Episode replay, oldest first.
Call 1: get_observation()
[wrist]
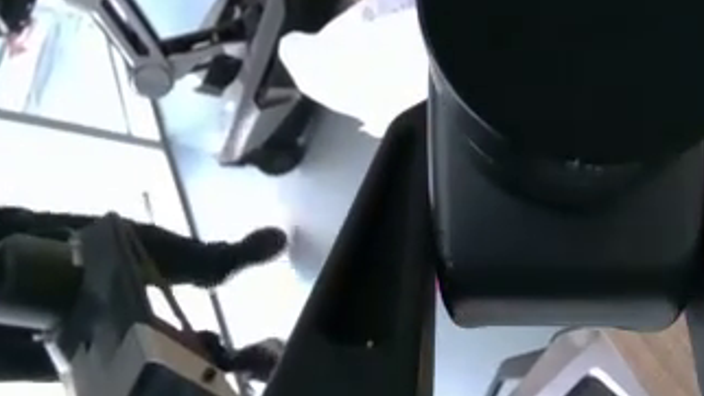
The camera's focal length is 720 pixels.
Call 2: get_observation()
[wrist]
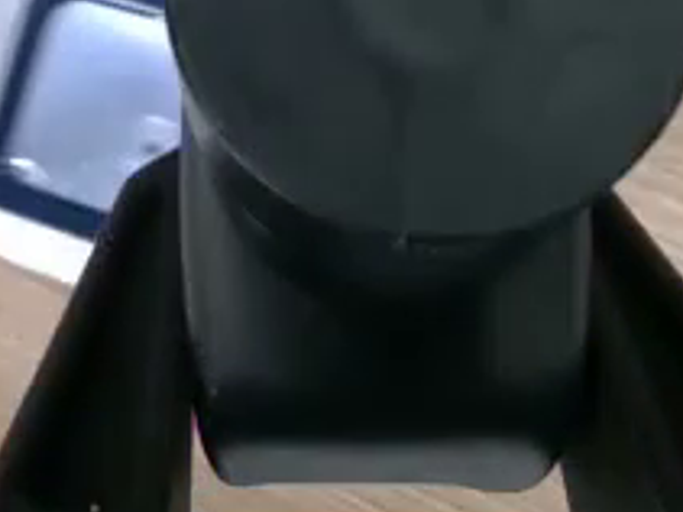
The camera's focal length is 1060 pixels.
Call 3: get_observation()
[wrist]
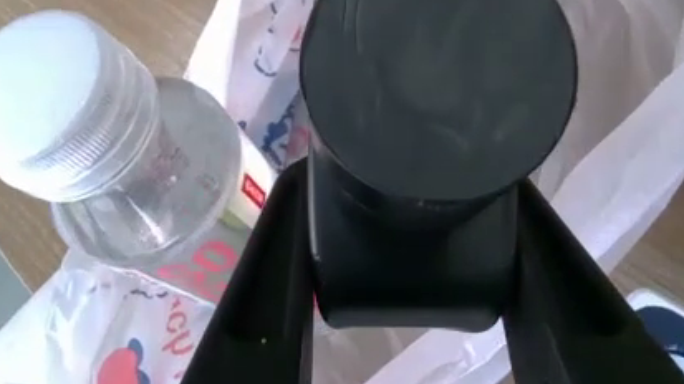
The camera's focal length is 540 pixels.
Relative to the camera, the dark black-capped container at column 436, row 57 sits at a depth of 6.4 centimeters.
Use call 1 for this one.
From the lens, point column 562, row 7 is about 6.2 centimeters away.
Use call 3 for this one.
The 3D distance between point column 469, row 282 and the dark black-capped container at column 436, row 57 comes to 4.3 centimeters.
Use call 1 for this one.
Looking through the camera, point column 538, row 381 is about 100.1 centimeters away.
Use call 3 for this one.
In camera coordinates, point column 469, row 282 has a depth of 9.2 centimeters.
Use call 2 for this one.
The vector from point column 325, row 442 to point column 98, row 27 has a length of 29.5 centimeters.
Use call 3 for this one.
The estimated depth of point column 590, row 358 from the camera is 7.5 centimeters.
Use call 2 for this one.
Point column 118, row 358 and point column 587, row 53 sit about 5.2 centimeters from each other.
